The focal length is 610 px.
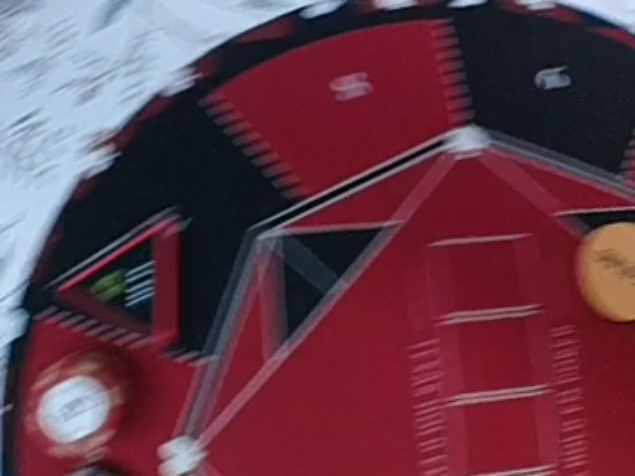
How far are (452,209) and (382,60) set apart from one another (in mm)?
89

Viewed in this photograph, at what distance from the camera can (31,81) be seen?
31.9 centimetres

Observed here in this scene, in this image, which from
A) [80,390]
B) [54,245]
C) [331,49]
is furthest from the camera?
[331,49]

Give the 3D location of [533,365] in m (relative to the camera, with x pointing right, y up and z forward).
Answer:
(0.100, -0.057, 0.267)

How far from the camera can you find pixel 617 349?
26.8cm

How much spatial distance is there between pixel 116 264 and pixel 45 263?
1.52 inches

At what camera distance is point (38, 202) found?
0.297 metres

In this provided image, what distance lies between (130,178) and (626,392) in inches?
10.41

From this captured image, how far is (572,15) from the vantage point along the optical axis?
12.77 inches

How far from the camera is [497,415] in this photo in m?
0.260

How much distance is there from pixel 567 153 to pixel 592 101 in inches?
1.50

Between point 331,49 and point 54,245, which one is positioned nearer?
point 54,245

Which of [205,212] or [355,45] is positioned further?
[355,45]

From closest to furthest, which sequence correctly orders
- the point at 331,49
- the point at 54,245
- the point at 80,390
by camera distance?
1. the point at 80,390
2. the point at 54,245
3. the point at 331,49

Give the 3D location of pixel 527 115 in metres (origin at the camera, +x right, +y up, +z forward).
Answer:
(0.110, 0.063, 0.304)

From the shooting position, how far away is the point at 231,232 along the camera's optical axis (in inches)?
11.31

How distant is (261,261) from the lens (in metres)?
0.283

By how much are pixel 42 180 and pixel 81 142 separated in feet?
0.096

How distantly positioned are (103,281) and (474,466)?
19.2 cm

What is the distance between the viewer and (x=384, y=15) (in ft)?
1.059

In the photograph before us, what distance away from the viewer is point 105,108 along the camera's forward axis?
0.312m

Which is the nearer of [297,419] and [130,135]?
[297,419]

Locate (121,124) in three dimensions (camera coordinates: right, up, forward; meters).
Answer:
(-0.102, 0.060, 0.307)
